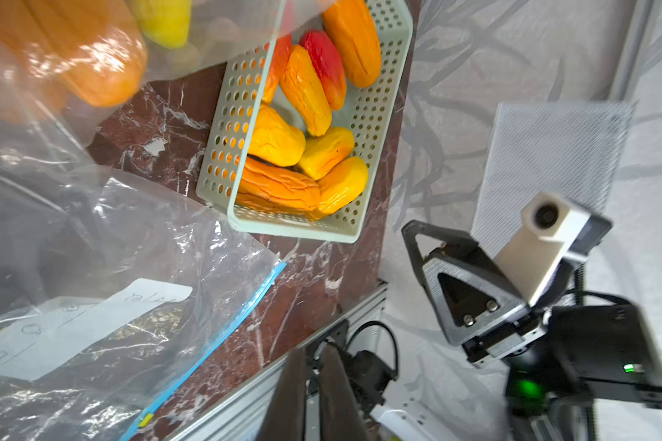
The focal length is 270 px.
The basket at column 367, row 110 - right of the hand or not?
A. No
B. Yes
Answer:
B. Yes
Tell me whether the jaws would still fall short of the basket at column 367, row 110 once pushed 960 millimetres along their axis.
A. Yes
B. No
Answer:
B. No
